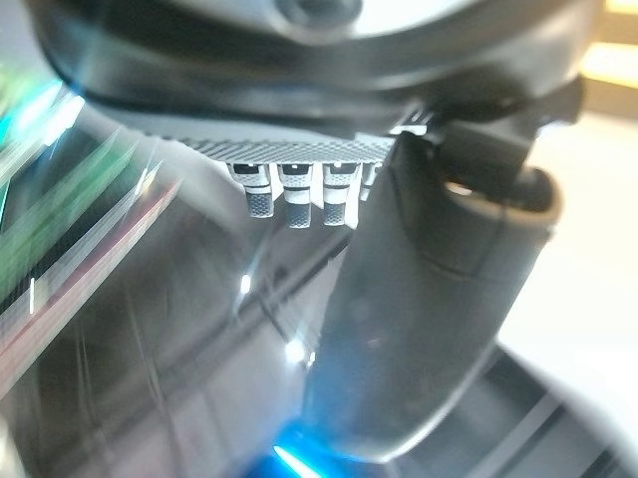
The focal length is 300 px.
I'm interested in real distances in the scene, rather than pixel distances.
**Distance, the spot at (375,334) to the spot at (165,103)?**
6.7 cm

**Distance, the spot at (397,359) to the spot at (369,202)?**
3.6 cm

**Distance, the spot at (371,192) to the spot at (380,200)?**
0.4 cm

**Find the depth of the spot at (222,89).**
6.2 cm

